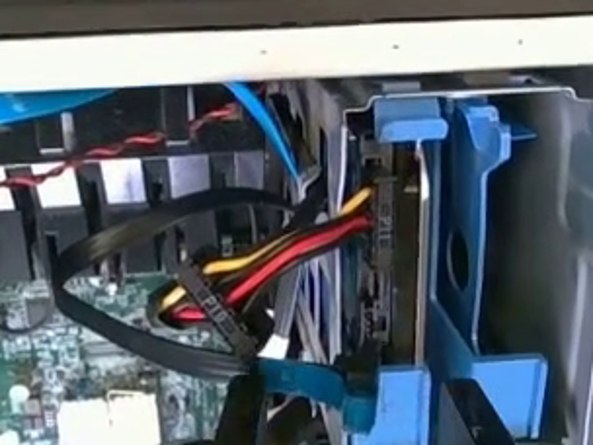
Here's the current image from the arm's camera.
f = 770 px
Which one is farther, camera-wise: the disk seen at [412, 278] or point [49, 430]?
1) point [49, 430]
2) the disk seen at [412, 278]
1
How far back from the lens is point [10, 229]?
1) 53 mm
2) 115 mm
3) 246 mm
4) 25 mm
3
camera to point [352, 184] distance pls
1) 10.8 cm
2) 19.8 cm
2
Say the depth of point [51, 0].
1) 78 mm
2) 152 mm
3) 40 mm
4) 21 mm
2
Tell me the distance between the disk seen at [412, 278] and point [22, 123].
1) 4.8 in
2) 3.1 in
1
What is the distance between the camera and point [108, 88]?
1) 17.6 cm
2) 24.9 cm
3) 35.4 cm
1
